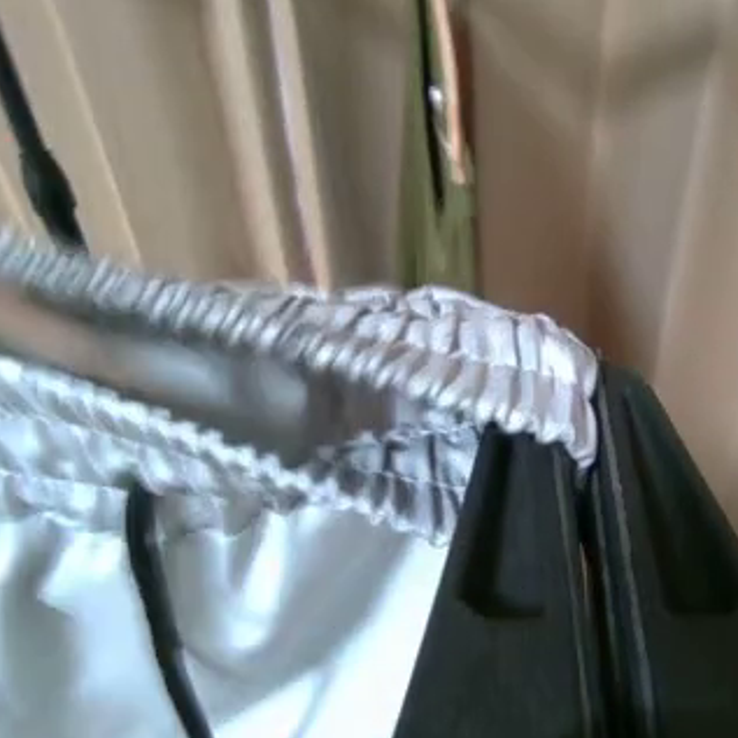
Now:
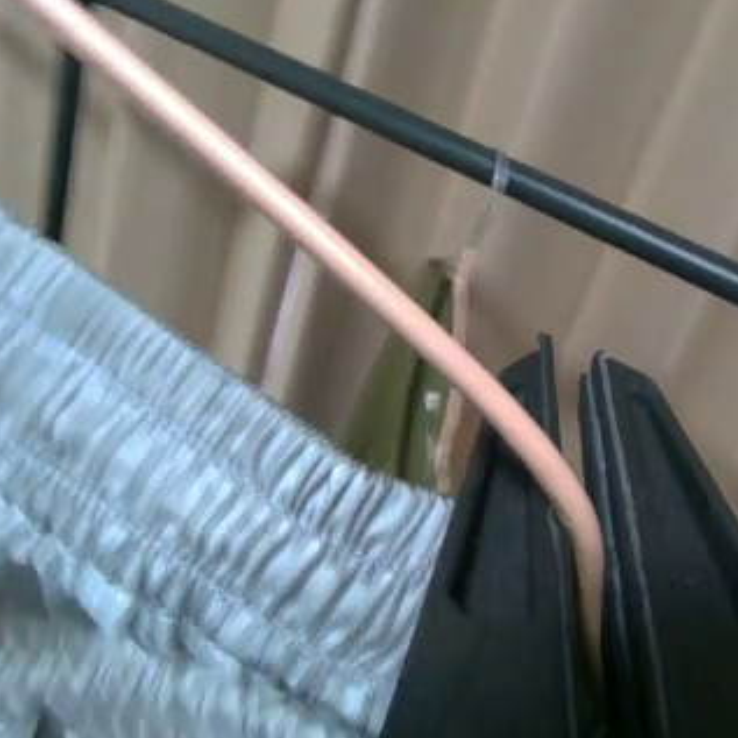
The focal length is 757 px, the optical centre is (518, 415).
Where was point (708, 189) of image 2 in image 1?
out of view
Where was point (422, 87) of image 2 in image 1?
out of view
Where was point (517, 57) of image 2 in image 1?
out of view
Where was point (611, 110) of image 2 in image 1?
out of view
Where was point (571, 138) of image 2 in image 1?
out of view
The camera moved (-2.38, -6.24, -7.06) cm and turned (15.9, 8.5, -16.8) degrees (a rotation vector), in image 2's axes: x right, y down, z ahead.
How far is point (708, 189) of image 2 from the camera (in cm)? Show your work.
In image 1: out of view, so can't triangulate
Depth by eye ≈ 51.7 cm
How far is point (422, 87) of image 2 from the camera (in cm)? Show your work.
In image 1: out of view, so can't triangulate
Depth by eye ≈ 53.7 cm
